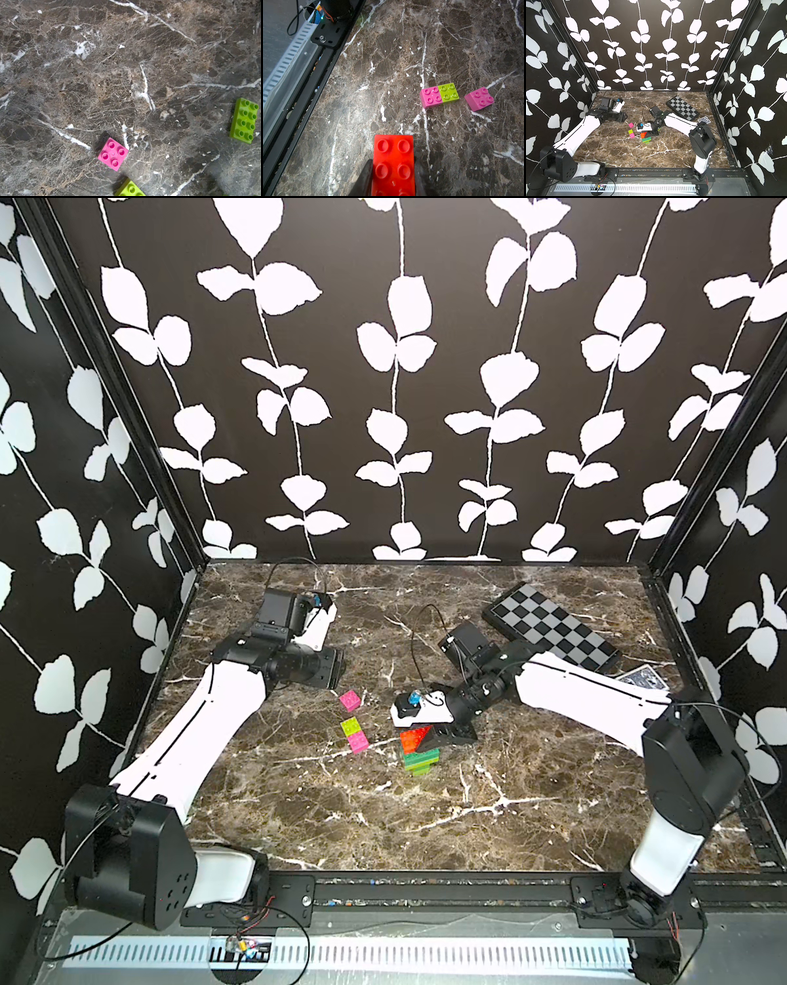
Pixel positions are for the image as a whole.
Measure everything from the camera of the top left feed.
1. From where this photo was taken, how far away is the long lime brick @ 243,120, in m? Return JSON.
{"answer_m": 0.278}
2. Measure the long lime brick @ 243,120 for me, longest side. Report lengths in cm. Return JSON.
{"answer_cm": 6.3}
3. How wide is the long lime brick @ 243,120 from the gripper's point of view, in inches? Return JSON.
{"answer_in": 1.5}
